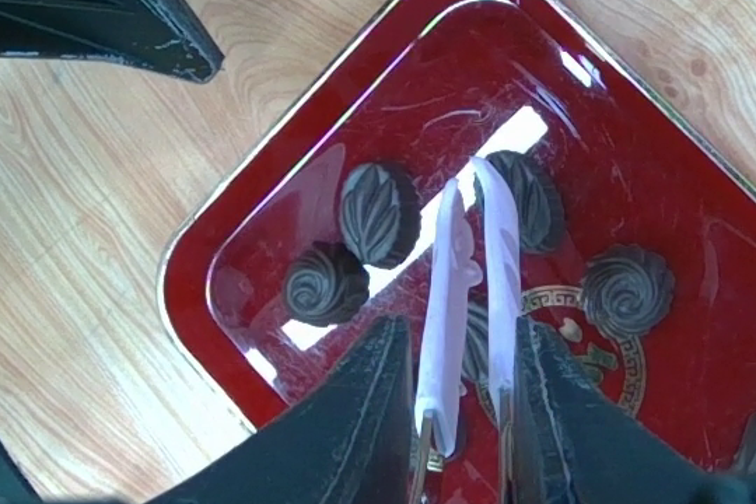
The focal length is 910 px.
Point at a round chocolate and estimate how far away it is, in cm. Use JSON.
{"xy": [629, 283], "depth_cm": 27.3}
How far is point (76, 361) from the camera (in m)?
0.333
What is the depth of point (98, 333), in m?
0.331
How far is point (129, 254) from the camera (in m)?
0.329
